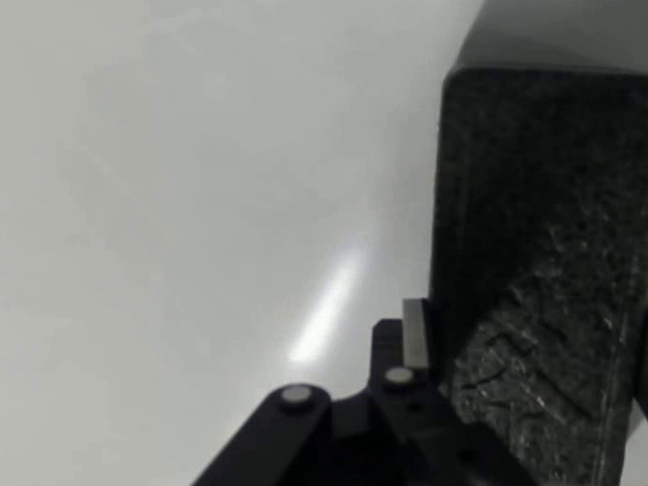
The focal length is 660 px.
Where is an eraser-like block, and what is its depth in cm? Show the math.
Position in the image: (558, 166)
Opposite edges: (431, 260), (645, 284)
Size in the image = sqrt((645 - 431)^2 + (284 - 260)^2) = 215 px
Actual size: about 4.9 cm
Depth = focal length * actual size / size in the image = 660 * 4.9 / 215 = 15.0 cm
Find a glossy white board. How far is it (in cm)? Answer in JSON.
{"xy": [132, 153], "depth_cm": 18.5}
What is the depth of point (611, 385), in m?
0.154
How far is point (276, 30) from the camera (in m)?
0.170
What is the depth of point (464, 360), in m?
0.156
